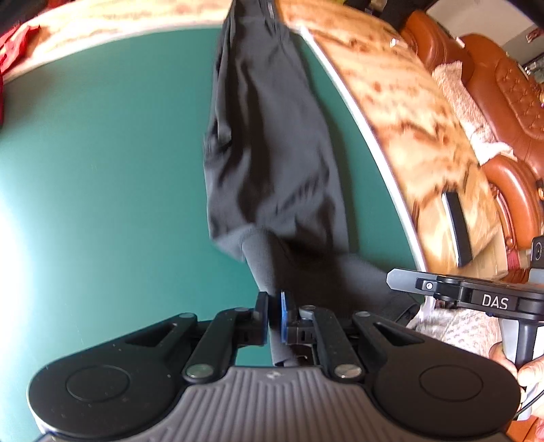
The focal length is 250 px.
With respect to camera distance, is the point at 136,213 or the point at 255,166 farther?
the point at 255,166

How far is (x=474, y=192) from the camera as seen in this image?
0.535 m

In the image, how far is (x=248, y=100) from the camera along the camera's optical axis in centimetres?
30.2

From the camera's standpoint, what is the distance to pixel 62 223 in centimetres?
19.4

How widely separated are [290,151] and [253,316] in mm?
251

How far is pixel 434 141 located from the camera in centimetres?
49.5

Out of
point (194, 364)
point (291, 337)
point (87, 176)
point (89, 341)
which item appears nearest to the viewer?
point (194, 364)

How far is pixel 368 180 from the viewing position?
34.9cm

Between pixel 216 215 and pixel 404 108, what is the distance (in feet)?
1.656

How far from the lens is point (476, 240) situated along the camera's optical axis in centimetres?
48.6

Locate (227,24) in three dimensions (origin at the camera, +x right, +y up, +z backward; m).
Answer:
(-0.085, 0.381, -0.326)

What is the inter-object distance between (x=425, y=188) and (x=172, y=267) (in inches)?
18.09

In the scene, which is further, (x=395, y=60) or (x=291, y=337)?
(x=395, y=60)

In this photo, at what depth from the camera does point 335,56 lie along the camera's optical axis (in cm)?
43.2

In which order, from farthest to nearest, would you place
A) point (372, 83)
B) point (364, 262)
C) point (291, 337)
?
point (372, 83), point (364, 262), point (291, 337)

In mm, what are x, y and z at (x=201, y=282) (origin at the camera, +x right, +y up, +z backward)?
(-72, -43, -237)

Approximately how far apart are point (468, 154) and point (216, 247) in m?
0.783

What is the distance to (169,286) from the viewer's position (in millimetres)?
224

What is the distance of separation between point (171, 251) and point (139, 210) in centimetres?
5.4

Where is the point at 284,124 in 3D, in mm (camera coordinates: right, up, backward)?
(11, 149, -312)

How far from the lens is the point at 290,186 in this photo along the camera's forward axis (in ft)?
0.964

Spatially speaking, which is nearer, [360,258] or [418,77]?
[360,258]

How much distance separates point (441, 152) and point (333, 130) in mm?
354
